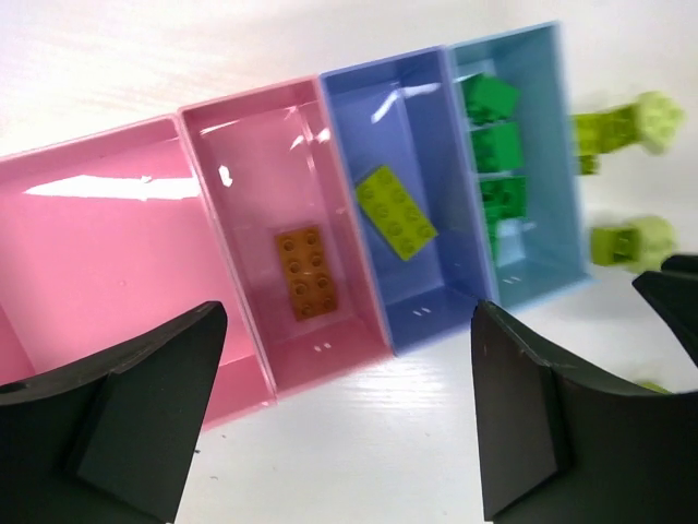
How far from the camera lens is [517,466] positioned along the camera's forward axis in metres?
0.097

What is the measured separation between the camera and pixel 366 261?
0.817 feet

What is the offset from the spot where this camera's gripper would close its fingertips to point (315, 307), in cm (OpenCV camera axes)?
(-1.8, 1.3, 15.8)

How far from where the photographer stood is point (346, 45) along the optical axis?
292 millimetres

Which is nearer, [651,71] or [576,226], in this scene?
[576,226]

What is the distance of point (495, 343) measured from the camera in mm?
114

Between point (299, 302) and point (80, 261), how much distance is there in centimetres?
14.4

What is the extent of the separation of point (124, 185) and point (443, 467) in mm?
338

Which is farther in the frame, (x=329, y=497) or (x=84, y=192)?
(x=329, y=497)

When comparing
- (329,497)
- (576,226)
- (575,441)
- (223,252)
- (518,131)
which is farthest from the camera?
(329,497)

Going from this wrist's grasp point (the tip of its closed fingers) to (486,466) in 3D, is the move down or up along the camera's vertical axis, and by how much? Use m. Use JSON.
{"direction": "down", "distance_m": 0.041}

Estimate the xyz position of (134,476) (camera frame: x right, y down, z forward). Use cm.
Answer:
(-4.7, 4.6, 9.4)

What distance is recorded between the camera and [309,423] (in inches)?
13.20

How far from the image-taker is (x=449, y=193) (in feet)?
0.921

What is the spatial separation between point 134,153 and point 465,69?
0.767ft

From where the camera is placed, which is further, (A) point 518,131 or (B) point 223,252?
(A) point 518,131

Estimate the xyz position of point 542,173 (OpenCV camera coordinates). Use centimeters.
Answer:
(13.6, -6.5, 29.9)

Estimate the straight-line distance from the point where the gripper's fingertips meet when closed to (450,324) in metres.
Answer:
0.143

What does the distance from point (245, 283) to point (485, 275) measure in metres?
0.158

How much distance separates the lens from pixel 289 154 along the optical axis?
0.959 feet

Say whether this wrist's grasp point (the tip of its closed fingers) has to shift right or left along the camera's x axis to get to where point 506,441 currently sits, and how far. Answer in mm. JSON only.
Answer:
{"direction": "right", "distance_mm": 45}

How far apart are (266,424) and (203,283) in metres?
0.120

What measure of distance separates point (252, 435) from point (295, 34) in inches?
11.35

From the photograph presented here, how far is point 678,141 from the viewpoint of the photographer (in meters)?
0.374

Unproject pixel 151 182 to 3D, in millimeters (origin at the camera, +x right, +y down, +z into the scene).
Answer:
(-128, -54, 275)

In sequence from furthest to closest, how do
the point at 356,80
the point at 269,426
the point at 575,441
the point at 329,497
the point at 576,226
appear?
the point at 329,497 > the point at 269,426 > the point at 576,226 > the point at 356,80 > the point at 575,441

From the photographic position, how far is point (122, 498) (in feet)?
0.295
